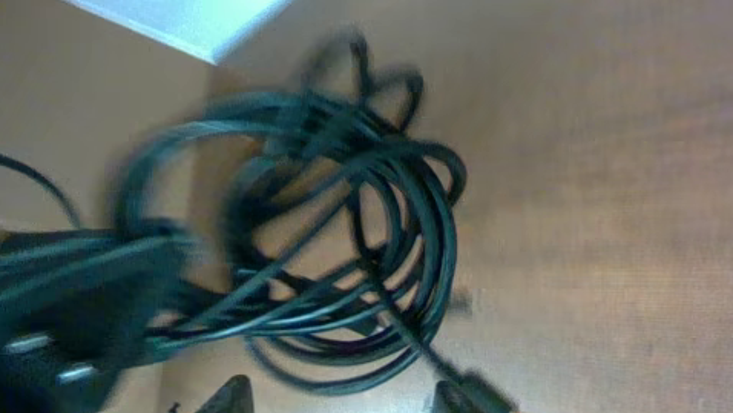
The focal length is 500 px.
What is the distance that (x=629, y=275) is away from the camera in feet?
1.094

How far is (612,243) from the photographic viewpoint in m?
0.347

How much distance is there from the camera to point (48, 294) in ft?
0.536

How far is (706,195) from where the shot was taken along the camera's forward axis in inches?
12.26

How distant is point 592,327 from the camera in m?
0.343

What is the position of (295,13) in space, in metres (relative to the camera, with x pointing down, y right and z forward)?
(-0.305, -0.113, 0.789)

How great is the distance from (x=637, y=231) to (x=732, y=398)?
109 mm

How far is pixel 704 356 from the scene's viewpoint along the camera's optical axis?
0.293m

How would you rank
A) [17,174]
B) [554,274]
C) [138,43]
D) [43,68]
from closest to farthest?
[554,274] < [17,174] < [43,68] < [138,43]

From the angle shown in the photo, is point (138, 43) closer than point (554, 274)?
No

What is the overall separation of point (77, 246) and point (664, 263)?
0.328 metres

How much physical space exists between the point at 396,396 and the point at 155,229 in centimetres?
34.4

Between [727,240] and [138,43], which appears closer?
[727,240]

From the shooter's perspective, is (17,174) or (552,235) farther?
(17,174)

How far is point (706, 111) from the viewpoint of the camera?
1.059ft

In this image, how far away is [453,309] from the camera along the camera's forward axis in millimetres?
433

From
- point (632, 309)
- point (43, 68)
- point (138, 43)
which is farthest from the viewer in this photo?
point (138, 43)

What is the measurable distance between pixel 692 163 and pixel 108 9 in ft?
3.082

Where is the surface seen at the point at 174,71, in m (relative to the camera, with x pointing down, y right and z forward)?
(-0.268, -0.383, 0.979)

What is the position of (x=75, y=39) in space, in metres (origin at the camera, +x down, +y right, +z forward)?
(-0.296, -0.515, 0.862)

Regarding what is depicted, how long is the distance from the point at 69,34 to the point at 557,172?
33.96 inches

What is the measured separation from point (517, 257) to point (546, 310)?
4.8 cm

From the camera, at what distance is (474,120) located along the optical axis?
1.521 ft
